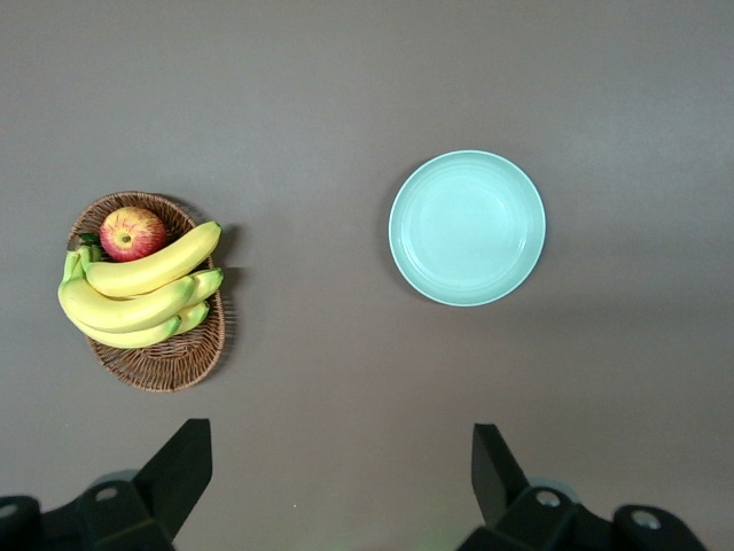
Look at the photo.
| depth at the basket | 63.8 cm |
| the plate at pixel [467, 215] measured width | 19.8 cm |
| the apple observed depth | 54.4 cm |
